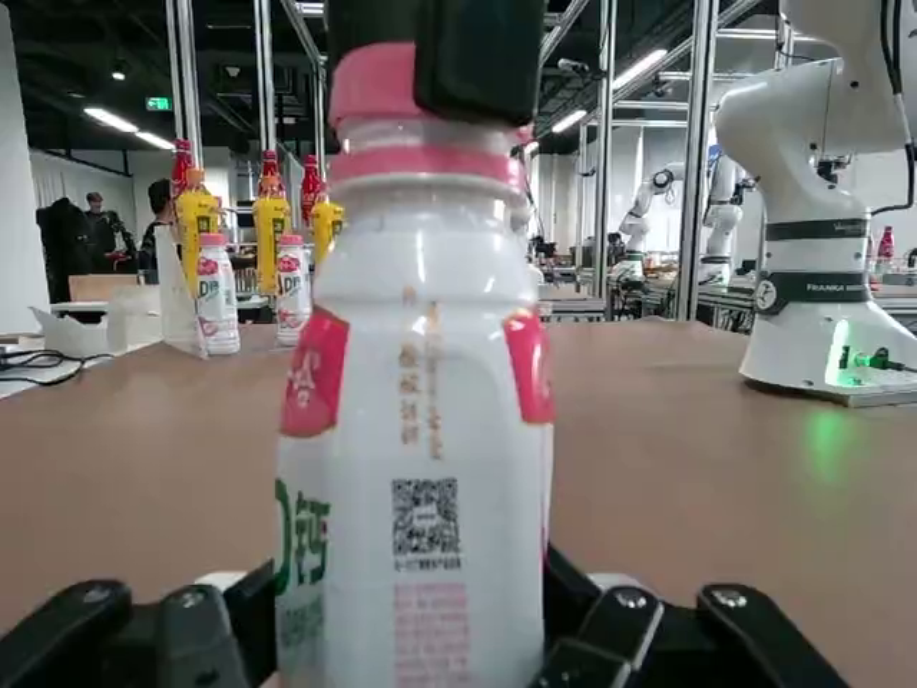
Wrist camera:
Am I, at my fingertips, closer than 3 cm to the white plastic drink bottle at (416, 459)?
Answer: no
